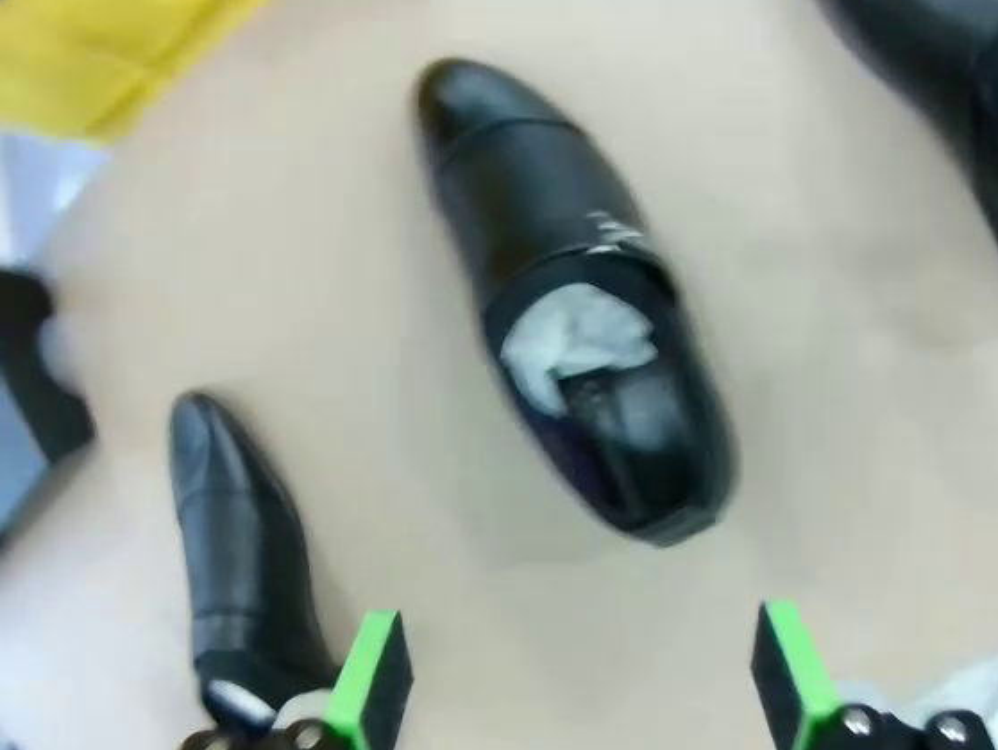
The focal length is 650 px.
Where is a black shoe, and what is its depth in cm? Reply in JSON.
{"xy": [594, 351], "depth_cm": 29.4}
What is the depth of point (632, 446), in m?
0.299
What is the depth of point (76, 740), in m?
0.486
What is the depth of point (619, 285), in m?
0.242
